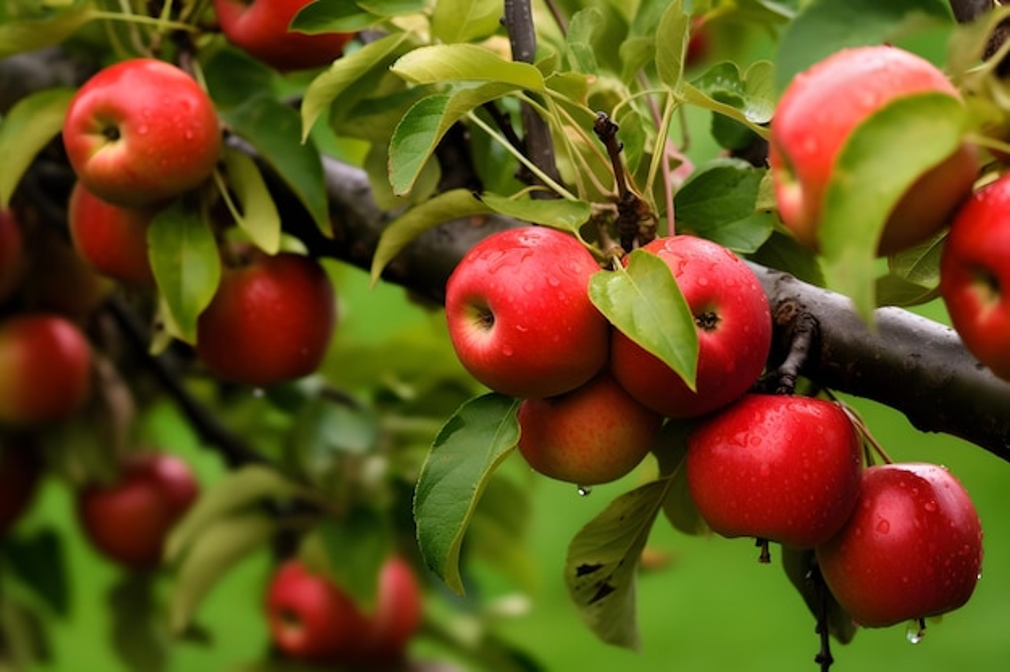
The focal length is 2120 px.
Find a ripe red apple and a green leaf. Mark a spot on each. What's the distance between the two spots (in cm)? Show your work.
Ripe red apple: at (833, 124), depth ~ 77.5 cm
Green leaf: at (881, 184), depth ~ 75.4 cm
Offset across the image ~ 2.7 cm
Depth offset = 77.5 - 75.4 = 2.1 cm
Total distance = sqrt(offset across the image**2 + depth offset**2) = sqrt(2.7**2 + 2.1**2) = 3.4 cm
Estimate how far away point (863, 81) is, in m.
0.779
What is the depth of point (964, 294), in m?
0.798
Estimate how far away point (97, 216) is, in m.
1.118
